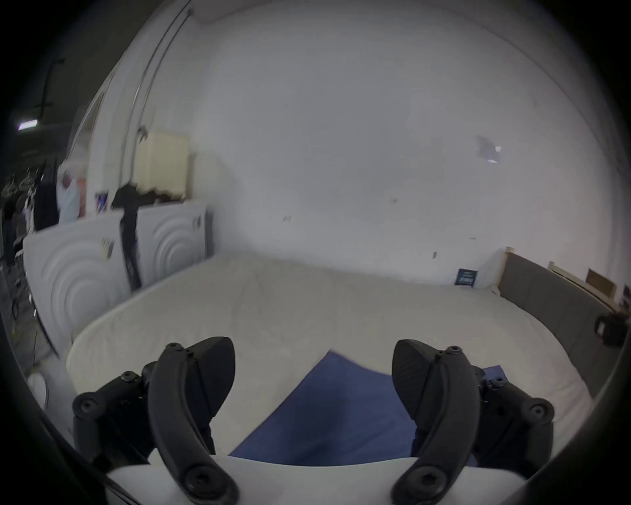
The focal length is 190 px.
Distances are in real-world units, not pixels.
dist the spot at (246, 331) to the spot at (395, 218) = 98.6 cm
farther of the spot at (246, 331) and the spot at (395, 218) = The spot at (395, 218)
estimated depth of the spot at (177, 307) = 54.8 cm
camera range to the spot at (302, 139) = 103.6 cm
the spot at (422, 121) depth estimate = 85.2 cm
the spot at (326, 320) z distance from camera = 62.7 cm
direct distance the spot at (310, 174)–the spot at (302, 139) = 24.2 cm
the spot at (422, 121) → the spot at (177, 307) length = 158.4 cm
